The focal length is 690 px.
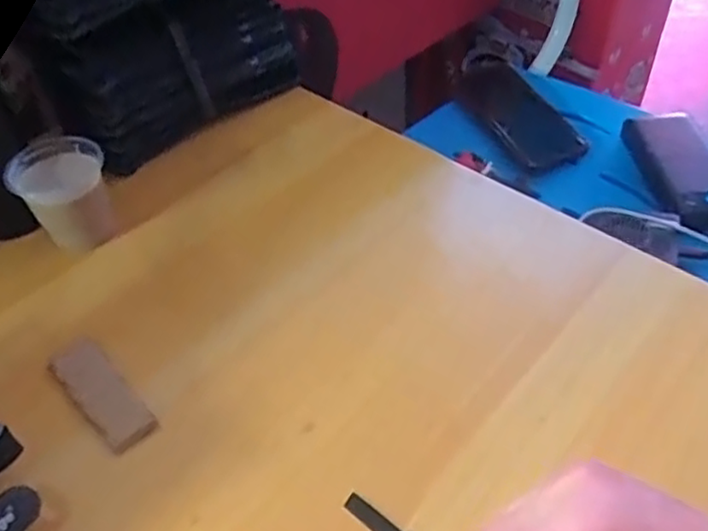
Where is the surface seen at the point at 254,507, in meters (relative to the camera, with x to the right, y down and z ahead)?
(-0.054, 0.131, 0.376)

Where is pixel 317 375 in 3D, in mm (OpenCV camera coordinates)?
(-23, 71, 444)

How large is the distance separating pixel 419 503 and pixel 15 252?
390mm

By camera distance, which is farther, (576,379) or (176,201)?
(176,201)

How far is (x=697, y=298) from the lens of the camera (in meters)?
0.46

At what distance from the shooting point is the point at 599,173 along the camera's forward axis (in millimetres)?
705

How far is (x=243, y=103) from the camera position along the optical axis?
27.45 inches

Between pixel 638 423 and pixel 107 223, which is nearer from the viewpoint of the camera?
pixel 638 423

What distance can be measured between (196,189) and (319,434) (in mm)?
290

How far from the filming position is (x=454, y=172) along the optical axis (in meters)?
0.58

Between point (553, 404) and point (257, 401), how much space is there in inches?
7.13

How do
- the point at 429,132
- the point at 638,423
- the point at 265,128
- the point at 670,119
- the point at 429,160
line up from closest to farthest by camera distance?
1. the point at 638,423
2. the point at 429,160
3. the point at 265,128
4. the point at 670,119
5. the point at 429,132

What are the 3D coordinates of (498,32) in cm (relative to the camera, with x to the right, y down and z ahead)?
(28.7, -46.2, 135.0)

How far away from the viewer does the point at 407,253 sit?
532mm

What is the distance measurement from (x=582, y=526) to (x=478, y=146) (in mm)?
622

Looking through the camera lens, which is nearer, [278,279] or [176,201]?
[278,279]

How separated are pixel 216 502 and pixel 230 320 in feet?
0.46

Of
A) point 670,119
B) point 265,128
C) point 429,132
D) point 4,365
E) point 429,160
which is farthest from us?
point 429,132

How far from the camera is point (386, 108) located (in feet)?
4.28

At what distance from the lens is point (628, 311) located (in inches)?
18.22

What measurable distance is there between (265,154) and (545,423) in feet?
1.18

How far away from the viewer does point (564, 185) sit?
0.69 meters

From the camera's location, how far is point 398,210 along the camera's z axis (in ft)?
1.85
